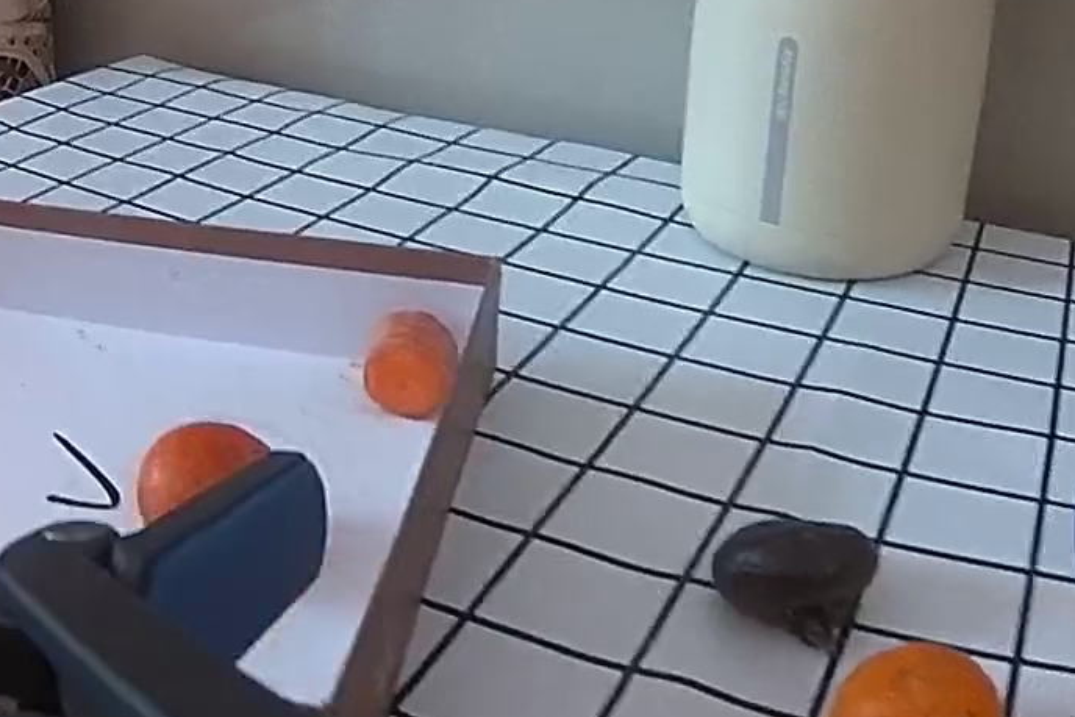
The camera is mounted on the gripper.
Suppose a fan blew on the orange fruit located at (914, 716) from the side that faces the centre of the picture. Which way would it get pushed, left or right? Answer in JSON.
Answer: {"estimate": "right"}
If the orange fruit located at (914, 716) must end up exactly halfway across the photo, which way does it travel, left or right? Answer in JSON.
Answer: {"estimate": "left"}
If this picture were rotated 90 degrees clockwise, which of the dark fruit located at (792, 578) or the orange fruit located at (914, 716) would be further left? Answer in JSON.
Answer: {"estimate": "the orange fruit"}
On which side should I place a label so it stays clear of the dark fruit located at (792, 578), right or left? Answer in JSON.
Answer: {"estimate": "left"}
